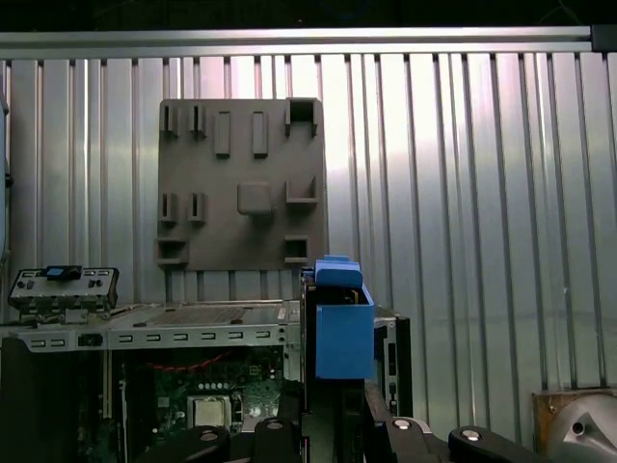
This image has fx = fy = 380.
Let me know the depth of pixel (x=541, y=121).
51.1 cm
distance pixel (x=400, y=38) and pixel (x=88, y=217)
46.7 cm
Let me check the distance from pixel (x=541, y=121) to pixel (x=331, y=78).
29.0 cm
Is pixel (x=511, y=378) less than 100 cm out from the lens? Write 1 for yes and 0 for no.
1
